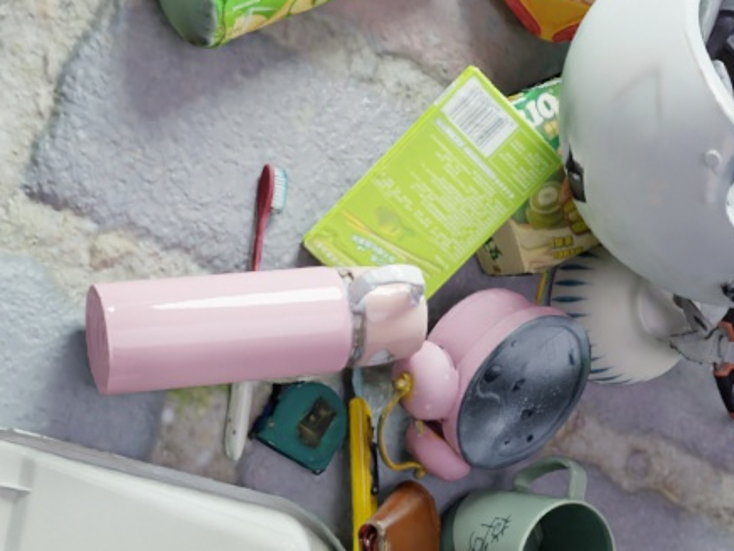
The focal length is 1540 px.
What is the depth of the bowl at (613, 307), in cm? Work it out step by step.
Opposite edges: (588, 252), (657, 378)
Real size across the line of sight ≈ 10.4 cm
Size in the image = sqrt((657 - 588)^2 + (378 - 252)^2) = 144 px
Distance = focal length * real size / size in the image = 1540 * 10.4 / 144 = 111.2 cm
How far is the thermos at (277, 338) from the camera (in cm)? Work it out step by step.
Opposite edges: (85, 340), (427, 312)
Real size across the line of sight ≈ 20.4 cm
Size in the image = sqrt((427 - 85)^2 + (340 - 312)^2) = 343 px
Distance = focal length * real size / size in the image = 1540 * 20.4 / 343 = 91.6 cm
